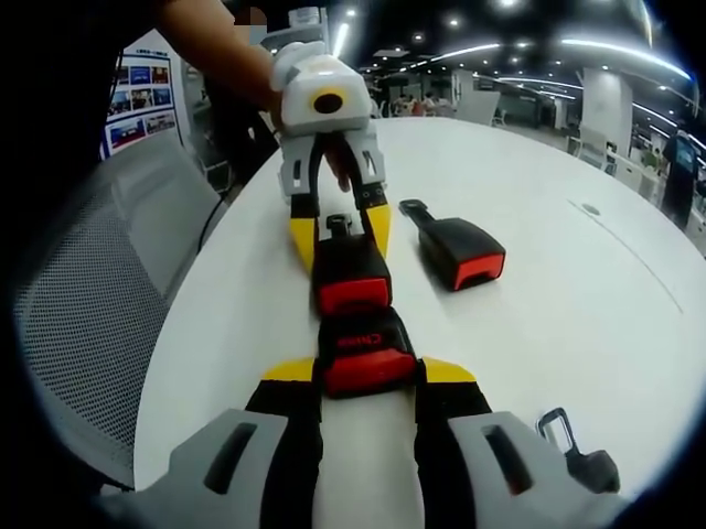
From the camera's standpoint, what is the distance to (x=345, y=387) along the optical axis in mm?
105

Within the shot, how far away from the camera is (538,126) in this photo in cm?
337.7

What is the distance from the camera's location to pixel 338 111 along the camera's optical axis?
0.14 m

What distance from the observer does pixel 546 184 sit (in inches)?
13.36

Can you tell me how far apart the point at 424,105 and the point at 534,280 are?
200.46 inches

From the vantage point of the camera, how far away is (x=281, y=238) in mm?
261

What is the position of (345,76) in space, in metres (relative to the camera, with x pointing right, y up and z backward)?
(-0.010, 0.128, -0.123)

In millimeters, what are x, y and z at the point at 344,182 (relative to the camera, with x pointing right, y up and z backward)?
(-16, 83, -233)

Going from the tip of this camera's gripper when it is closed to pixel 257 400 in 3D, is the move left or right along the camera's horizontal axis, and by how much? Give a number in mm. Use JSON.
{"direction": "left", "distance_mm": 42}

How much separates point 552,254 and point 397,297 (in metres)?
0.18

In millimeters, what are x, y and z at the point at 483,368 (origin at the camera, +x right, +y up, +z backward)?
(74, -64, -116)

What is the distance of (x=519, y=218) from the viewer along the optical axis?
246 mm

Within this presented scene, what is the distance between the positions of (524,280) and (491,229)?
0.08 metres

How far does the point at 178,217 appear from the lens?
268 mm

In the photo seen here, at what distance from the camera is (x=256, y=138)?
96.0 cm

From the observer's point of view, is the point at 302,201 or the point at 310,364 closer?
the point at 310,364

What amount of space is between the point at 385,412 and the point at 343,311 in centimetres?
6.6

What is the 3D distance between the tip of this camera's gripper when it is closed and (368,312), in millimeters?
34

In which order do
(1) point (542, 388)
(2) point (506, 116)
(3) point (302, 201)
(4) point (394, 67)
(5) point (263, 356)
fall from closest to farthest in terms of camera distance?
(1) point (542, 388) < (5) point (263, 356) < (3) point (302, 201) < (2) point (506, 116) < (4) point (394, 67)

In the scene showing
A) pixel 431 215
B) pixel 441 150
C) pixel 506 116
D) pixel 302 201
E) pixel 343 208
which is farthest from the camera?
pixel 506 116

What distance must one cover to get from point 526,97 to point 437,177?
5.74 m

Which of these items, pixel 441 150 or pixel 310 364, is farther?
pixel 441 150

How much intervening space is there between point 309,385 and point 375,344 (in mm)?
42

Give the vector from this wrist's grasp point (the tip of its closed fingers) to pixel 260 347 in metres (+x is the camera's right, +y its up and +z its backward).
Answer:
(-0.074, 0.001, -0.021)

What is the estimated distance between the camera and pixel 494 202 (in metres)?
0.29

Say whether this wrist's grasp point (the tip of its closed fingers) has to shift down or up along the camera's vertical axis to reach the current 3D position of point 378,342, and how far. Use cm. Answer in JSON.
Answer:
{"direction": "up", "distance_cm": 2.1}

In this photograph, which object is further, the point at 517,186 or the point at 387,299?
the point at 517,186
